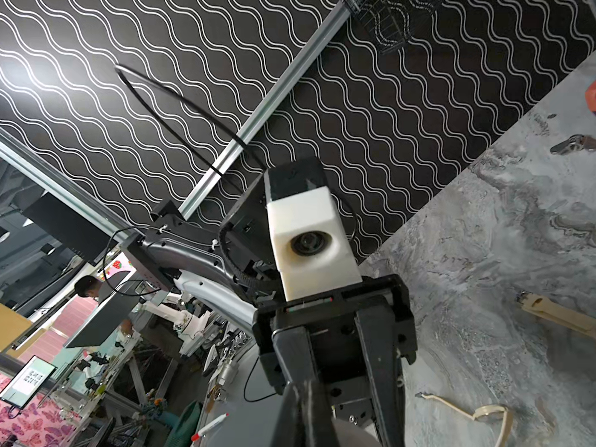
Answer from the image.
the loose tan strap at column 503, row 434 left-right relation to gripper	right
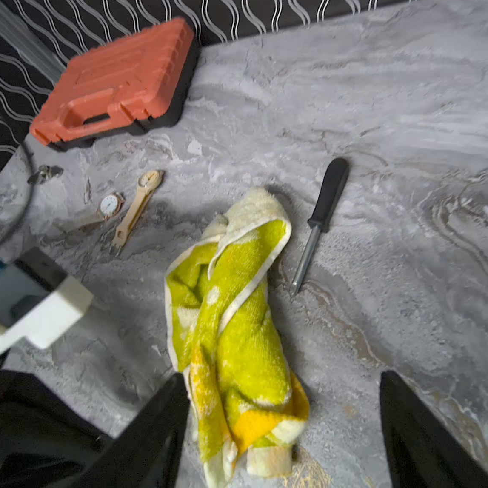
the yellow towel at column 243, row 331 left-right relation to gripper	left
